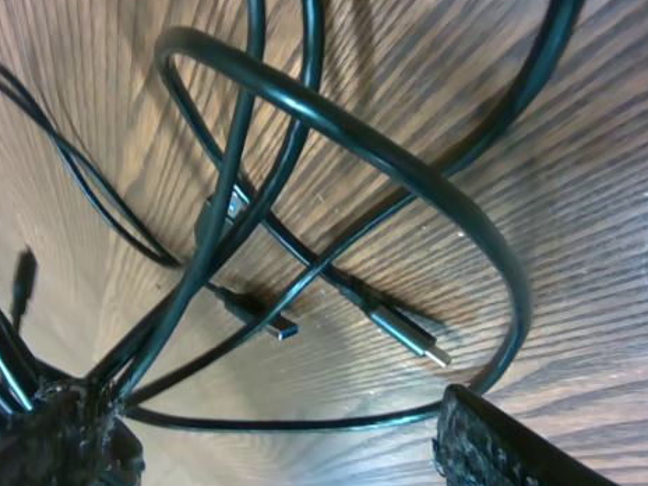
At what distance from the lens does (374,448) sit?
0.249m

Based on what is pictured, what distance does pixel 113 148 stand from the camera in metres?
0.212

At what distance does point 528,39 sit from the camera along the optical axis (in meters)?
0.090

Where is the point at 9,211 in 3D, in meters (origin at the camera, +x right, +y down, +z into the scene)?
(-0.319, -0.032, 0.426)

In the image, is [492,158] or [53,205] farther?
[53,205]

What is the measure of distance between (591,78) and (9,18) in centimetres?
23.5

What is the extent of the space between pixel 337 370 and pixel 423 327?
7.0cm

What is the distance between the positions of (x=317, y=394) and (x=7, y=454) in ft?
0.658

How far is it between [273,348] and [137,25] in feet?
0.553

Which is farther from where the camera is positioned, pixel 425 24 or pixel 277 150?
pixel 277 150

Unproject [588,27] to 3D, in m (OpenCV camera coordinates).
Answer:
(0.046, -0.038, 0.084)

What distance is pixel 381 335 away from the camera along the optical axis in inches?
7.05

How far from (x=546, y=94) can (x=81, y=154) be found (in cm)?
23.0

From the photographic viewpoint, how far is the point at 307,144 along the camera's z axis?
13.9 cm

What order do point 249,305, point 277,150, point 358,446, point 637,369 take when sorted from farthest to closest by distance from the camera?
point 358,446
point 249,305
point 277,150
point 637,369

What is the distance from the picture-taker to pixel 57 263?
1.407 ft

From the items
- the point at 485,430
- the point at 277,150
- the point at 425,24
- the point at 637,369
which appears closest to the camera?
the point at 485,430

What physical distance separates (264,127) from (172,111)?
0.151 feet

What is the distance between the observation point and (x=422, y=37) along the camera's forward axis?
0.329 ft

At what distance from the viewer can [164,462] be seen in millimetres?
795

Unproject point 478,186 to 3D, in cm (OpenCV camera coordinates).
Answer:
(3.8, -1.4, 11.6)

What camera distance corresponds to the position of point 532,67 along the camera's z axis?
91mm
